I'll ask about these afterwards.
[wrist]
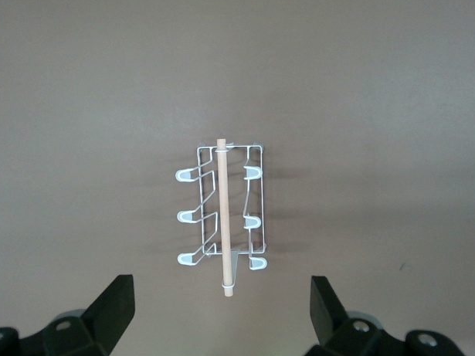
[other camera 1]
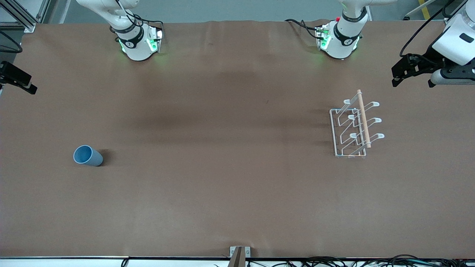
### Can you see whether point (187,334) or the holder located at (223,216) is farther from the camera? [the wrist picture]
Looks like point (187,334).

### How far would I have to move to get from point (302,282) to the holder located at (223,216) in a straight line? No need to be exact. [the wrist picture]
Straight line: 0.30 m.

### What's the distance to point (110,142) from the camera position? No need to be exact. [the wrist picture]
0.64 m from the camera.

